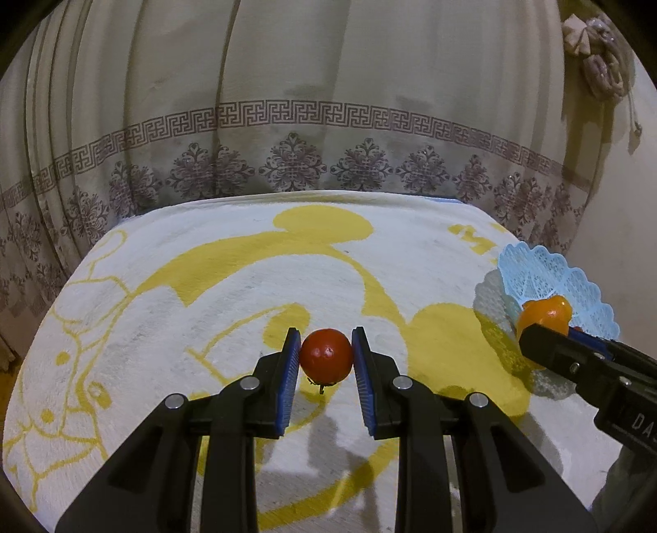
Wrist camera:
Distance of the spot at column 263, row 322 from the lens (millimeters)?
Maybe 234 mm.
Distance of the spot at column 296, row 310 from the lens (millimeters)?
Maybe 251 mm.
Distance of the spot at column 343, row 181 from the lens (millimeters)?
Maybe 521 mm.
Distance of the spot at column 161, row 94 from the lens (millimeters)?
Maybe 311 mm.
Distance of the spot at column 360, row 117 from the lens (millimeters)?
Maybe 430 mm.
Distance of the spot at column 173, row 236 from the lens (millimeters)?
Maybe 324 mm.
